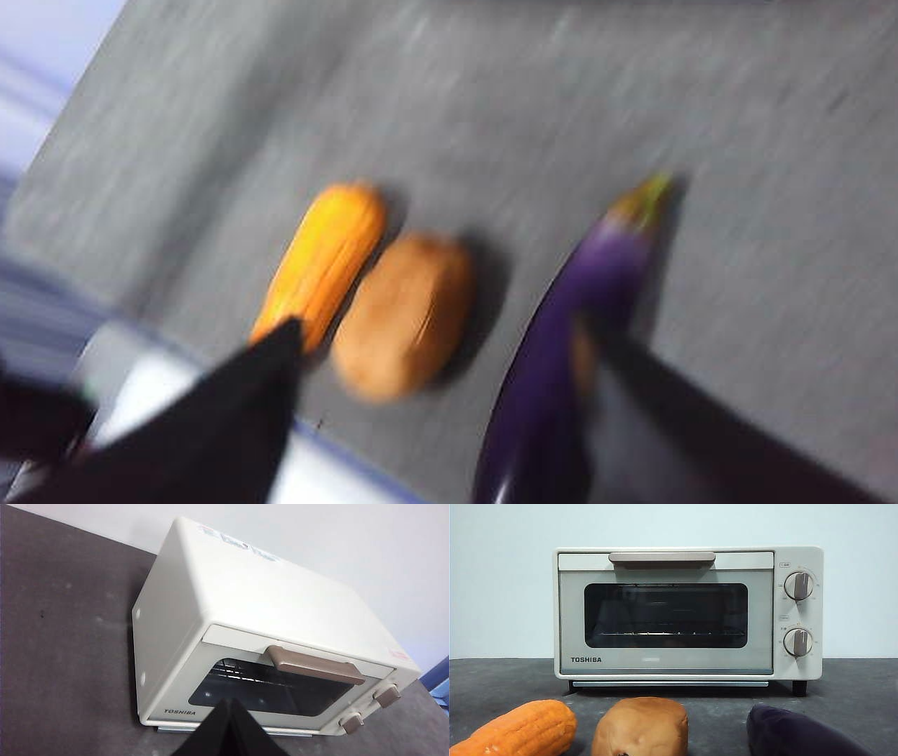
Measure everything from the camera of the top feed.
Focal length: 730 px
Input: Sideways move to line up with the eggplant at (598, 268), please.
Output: 0.074 meters to the right
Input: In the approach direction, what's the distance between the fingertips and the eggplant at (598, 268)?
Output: Approx. 0.195 meters
